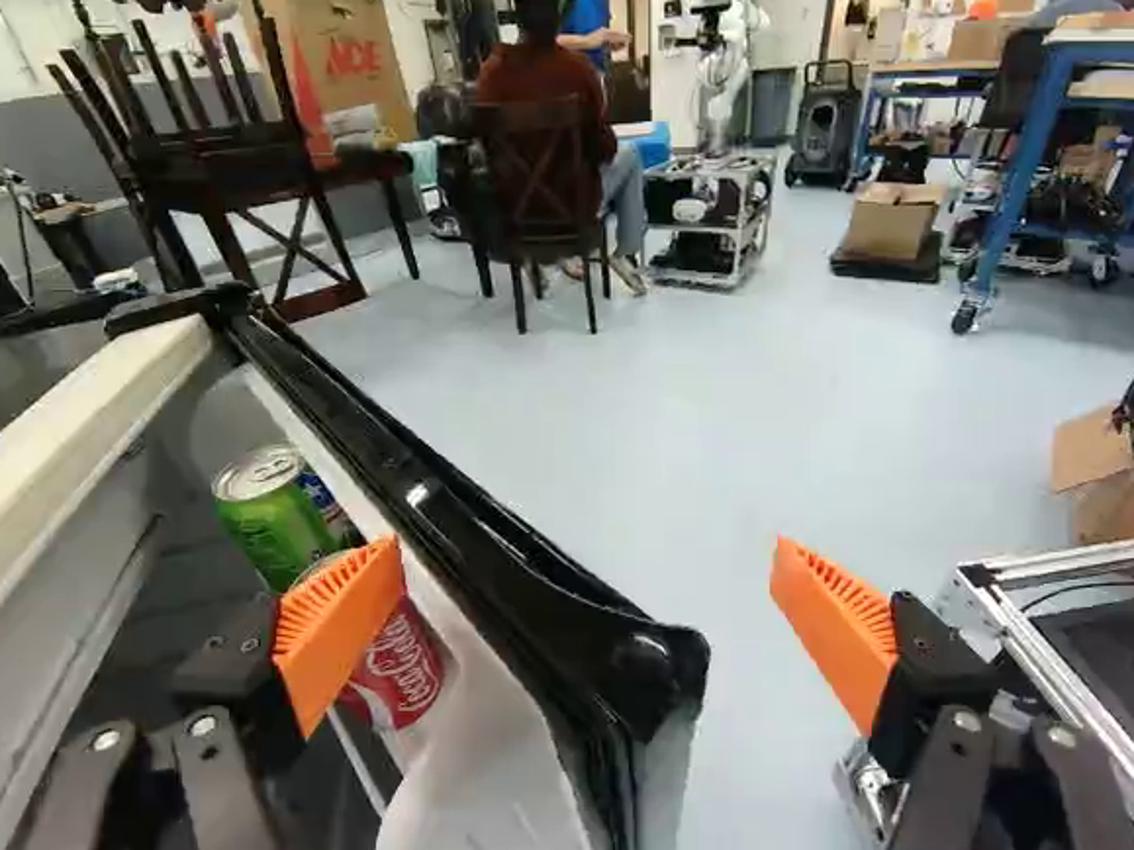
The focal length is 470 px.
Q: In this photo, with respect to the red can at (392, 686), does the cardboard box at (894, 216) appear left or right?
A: right
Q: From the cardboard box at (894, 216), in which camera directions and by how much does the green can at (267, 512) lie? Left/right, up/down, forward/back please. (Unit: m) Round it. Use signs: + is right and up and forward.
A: -1.75, -1.21, -2.14
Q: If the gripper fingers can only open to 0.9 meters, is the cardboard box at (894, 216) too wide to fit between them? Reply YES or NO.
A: NO
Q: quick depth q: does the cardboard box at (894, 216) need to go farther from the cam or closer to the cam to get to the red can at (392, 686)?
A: closer
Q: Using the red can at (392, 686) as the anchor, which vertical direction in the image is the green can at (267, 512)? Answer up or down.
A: up
